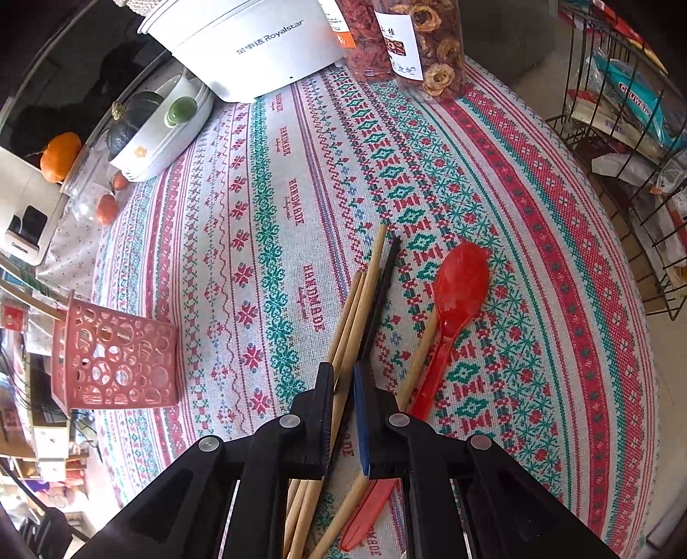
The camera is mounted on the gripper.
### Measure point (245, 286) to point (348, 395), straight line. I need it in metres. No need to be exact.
0.10 m

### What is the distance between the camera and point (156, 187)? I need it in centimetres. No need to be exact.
25 cm

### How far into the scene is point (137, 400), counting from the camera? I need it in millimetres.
134 mm

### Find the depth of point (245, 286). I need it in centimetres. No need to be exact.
17 cm

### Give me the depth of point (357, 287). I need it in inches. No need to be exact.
6 in

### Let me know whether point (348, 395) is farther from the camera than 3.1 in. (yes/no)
Yes

